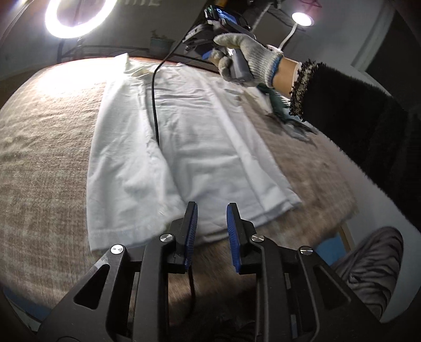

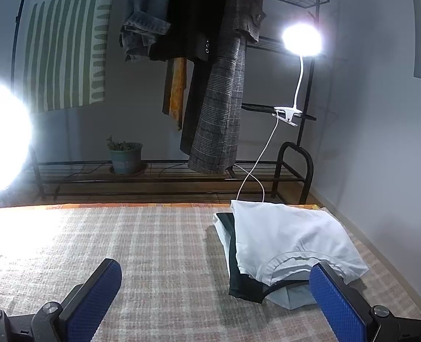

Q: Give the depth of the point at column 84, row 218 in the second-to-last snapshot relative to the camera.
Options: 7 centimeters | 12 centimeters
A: 12 centimeters
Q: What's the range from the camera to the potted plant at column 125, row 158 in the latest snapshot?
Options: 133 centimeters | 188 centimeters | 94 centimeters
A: 94 centimeters
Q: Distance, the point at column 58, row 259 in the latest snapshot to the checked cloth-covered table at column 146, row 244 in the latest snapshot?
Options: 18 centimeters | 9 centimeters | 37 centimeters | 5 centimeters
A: 18 centimeters
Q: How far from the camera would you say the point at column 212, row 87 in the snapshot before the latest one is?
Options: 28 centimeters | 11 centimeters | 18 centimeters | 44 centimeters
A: 44 centimeters
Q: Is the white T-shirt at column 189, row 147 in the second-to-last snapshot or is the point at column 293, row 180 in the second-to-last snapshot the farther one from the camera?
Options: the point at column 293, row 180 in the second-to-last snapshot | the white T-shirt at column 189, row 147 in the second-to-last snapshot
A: the point at column 293, row 180 in the second-to-last snapshot
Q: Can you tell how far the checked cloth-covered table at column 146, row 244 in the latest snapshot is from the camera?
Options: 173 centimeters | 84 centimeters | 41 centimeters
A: 41 centimeters
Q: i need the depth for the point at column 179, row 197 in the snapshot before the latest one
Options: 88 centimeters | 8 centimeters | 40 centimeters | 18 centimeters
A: 18 centimeters
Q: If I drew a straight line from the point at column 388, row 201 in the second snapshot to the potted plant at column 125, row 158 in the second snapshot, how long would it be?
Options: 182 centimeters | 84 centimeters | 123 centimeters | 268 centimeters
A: 123 centimeters
